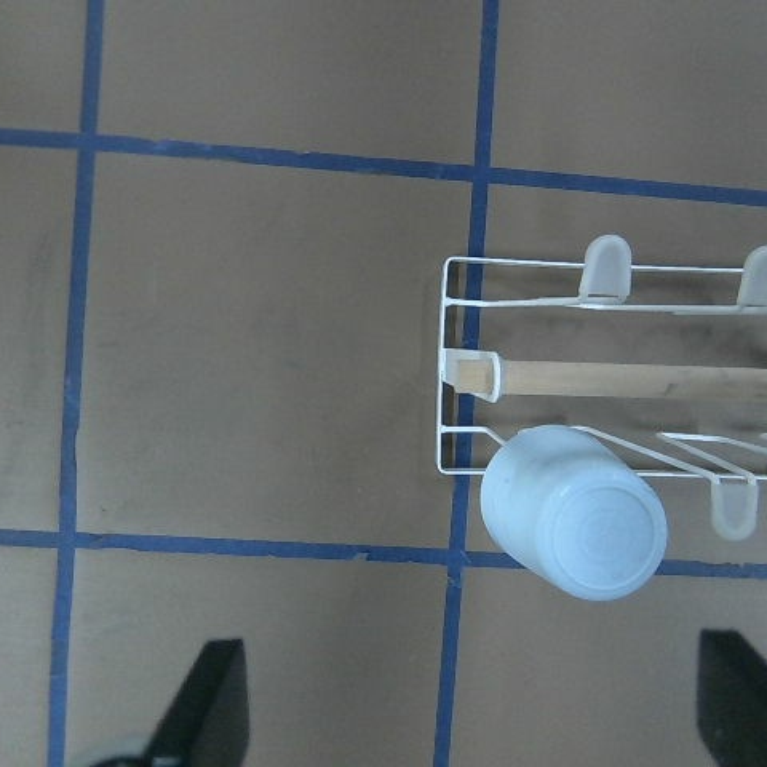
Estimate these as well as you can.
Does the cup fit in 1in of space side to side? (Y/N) N
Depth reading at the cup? 12.1in
